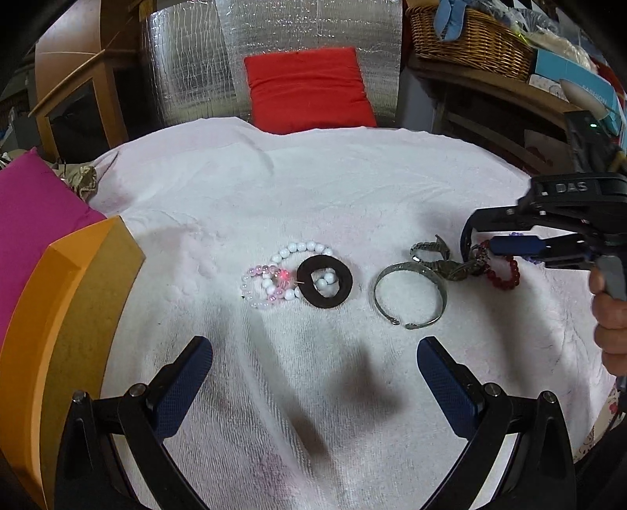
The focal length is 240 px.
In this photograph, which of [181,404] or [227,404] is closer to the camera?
[181,404]

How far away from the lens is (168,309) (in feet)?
0.623

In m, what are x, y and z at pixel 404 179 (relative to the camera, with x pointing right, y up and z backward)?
(0.136, 0.132, -0.321)

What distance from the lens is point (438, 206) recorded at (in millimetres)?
266

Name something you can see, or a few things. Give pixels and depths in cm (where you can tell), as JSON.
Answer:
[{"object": "silver cuff bangle", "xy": [410, 292]}, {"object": "red bead bracelet", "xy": [505, 272]}, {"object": "pink cushion", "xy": [35, 219]}, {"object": "wicker basket", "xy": [470, 35]}, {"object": "red cushion", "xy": [306, 86], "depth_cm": 61.8}, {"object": "white cloth", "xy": [313, 188], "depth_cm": 30.8}]

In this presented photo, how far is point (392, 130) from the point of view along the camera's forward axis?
0.548m

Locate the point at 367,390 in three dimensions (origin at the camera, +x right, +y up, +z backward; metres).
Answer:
(0.036, -0.079, -0.141)

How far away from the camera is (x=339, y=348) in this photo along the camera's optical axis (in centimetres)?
16.4

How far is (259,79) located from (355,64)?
0.360 metres

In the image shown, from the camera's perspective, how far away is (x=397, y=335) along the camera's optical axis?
0.166 metres

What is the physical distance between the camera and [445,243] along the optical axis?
0.220m

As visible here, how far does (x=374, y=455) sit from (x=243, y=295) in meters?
0.161

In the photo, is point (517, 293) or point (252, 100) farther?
point (252, 100)

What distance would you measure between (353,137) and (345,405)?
52.2 centimetres

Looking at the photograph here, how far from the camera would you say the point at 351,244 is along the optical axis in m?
0.232

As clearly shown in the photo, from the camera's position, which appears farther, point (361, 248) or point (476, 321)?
point (361, 248)

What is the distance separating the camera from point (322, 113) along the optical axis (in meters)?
0.634

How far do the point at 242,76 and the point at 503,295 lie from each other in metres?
1.005
